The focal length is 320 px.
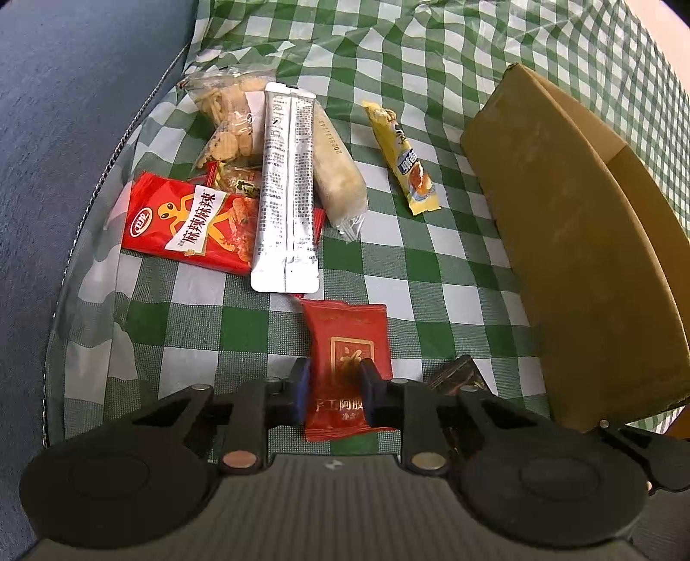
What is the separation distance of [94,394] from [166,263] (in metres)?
0.10

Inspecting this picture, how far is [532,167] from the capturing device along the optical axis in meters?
0.24

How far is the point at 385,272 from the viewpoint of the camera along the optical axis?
8.98 inches

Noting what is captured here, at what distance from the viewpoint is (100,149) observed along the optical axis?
0.15m

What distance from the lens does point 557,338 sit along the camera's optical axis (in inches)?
8.43

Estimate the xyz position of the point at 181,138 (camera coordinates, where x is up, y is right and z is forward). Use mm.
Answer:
(126, -130, 225)

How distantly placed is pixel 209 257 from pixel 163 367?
71 millimetres

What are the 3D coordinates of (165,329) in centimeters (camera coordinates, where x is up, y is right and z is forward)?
(-2.3, -9.9, 16.6)

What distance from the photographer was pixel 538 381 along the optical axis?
0.22 meters

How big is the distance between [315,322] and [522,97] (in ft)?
0.96

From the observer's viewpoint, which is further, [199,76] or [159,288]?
[199,76]

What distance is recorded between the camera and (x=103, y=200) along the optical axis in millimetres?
158

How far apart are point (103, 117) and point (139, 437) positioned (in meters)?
0.19

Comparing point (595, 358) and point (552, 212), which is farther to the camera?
point (552, 212)

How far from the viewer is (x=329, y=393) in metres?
0.15

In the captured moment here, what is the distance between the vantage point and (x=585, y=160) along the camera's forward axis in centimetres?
17.8

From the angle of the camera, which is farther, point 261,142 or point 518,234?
point 518,234

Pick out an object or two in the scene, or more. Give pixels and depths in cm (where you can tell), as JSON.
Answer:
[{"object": "yellow stick", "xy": [405, 164], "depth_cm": 26.1}, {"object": "red spicy snack bag", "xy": [185, 220], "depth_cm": 19.1}, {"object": "small red packet", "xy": [345, 336], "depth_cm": 16.7}, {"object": "blue cushion", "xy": [64, 130]}, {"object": "silver sachet", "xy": [286, 194], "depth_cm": 19.7}, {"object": "green checked cloth", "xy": [431, 275], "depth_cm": 23.7}]
